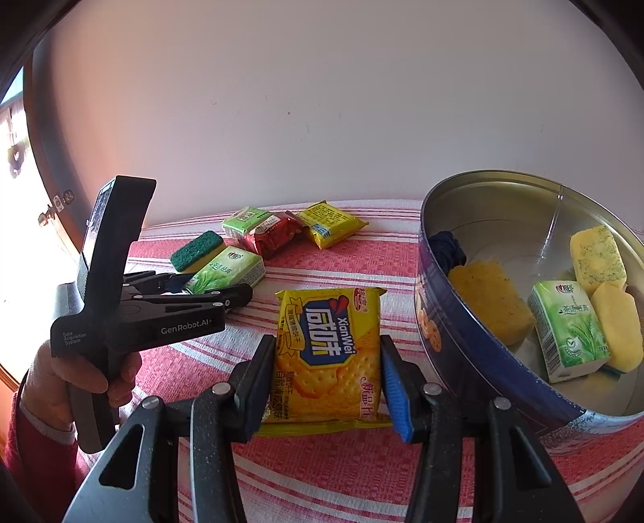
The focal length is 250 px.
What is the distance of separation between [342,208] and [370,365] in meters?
0.256

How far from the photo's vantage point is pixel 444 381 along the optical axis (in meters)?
0.126

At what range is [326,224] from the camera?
258 millimetres

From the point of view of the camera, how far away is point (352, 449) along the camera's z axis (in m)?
0.113

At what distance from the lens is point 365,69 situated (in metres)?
0.214

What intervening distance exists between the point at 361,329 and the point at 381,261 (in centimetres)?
13.1

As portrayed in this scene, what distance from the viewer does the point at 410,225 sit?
0.264 metres

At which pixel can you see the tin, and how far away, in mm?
[474,362], 91 mm

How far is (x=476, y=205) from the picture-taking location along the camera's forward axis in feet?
0.710

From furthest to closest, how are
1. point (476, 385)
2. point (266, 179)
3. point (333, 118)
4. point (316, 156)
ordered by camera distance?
point (266, 179) > point (316, 156) > point (333, 118) > point (476, 385)

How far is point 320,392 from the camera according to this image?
0.312 feet

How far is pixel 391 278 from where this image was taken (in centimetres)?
20.8

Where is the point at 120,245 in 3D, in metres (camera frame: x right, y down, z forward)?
(-0.113, -0.018, 0.103)

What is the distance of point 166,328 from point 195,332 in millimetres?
21

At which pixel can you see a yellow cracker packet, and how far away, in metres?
[328,349], 0.104 metres

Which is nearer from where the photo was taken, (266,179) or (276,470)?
(276,470)

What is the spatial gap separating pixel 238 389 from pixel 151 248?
432 millimetres

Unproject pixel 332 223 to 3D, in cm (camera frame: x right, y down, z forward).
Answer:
(0.9, -5.7, 25.8)

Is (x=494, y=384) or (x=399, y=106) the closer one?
(x=494, y=384)
